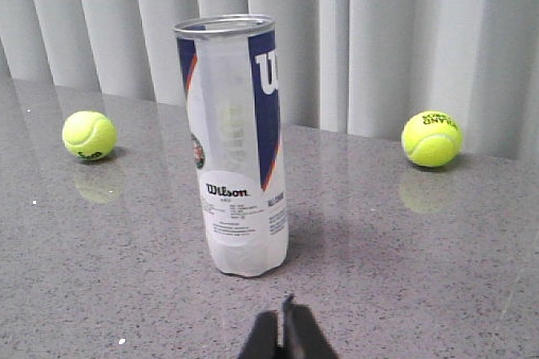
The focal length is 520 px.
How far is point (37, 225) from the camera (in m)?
0.563
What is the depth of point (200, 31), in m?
0.356
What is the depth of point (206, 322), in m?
0.405
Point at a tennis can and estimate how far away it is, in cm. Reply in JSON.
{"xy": [235, 146], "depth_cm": 39.2}
